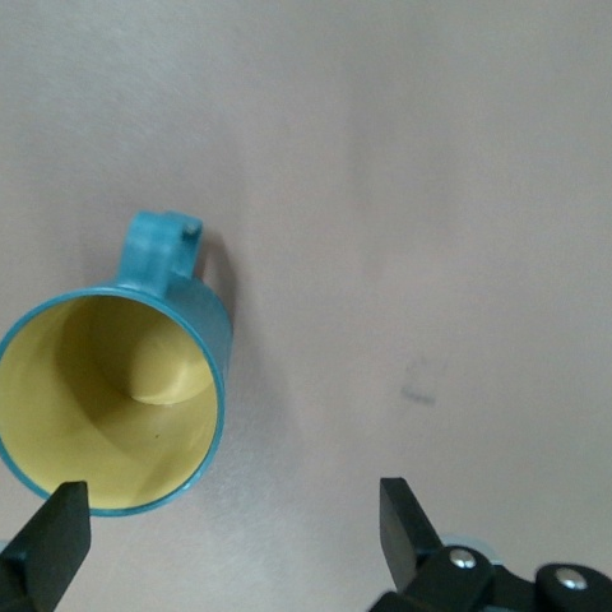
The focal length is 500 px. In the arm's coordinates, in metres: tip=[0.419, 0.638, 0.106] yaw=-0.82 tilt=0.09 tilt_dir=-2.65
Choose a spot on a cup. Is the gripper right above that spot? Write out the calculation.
Cup: at (110, 402)
Spot straight below the gripper: (249, 381)
Gap right in the picture ≈ -0.069 m
Gap up in the picture ≈ -0.003 m
Picture right, in the arm's axes = (cos(yaw), sin(yaw)) = (cos(-0.82), sin(-0.82)) = (0.682, -0.731)
Picture up, in the arm's axes = (-sin(yaw), cos(yaw)) = (0.731, 0.682)
Move = gap right * picture right + gap up * picture up = -0.069 * (0.682, -0.731) + (-0.003) * (0.731, 0.682) = (-0.049, 0.048) m
Target = tip + move = (0.419, 0.638) + (-0.049, 0.048) = (0.370, 0.686) m
Length of the move = sqrt((-0.049)^2 + 0.048^2) = 0.069 m
Lined up (within 0.02 m)? 0.069 >= 0.02, so no
